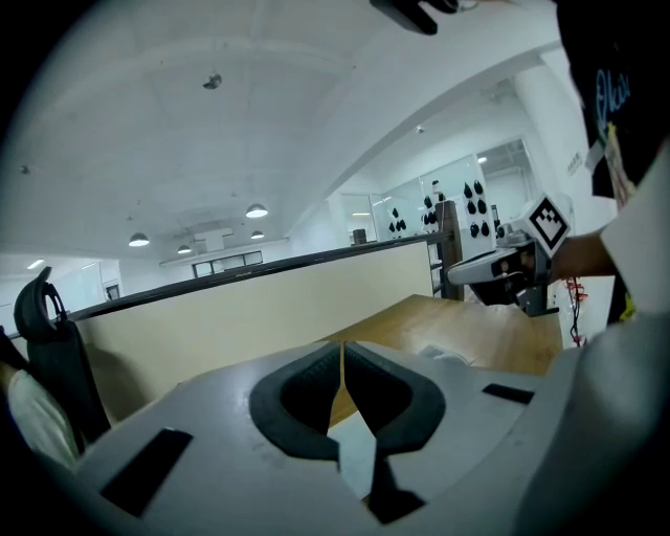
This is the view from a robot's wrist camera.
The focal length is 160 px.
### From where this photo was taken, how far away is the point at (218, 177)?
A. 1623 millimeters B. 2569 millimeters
B

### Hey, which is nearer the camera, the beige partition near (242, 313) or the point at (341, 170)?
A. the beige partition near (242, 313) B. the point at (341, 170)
A

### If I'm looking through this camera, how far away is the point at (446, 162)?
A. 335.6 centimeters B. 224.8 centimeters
B

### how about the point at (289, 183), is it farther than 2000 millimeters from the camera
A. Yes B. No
A

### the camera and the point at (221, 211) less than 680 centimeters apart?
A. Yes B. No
A

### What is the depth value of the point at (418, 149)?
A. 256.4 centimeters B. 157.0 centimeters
A

